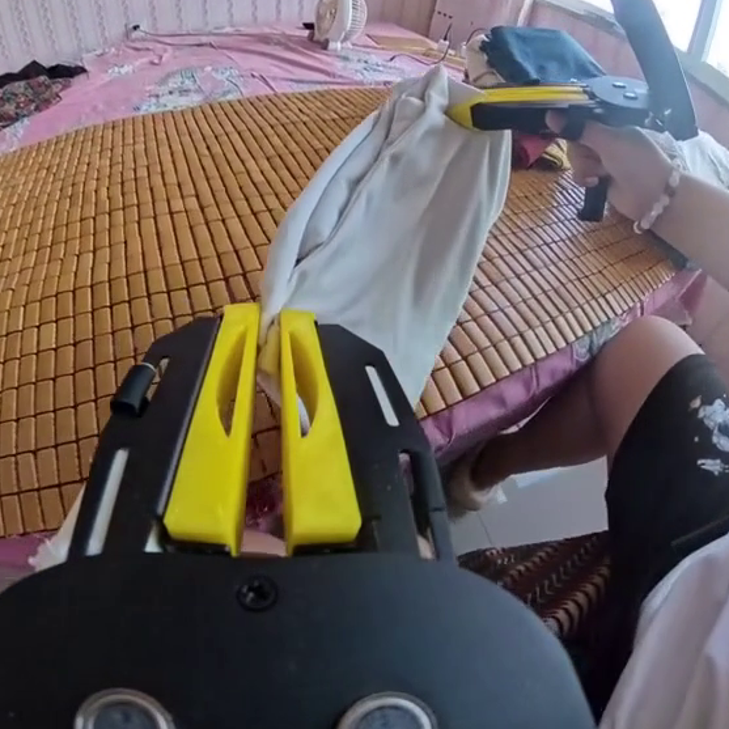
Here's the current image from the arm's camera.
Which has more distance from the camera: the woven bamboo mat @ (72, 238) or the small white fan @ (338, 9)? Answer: The small white fan.
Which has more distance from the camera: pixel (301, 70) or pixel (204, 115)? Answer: Pixel (301, 70).
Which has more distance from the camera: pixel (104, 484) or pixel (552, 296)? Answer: Pixel (552, 296).
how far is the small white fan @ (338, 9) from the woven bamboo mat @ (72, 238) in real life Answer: 1.336 m.
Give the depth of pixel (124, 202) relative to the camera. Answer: 0.495 m.
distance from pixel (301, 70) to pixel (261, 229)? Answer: 0.889 m.
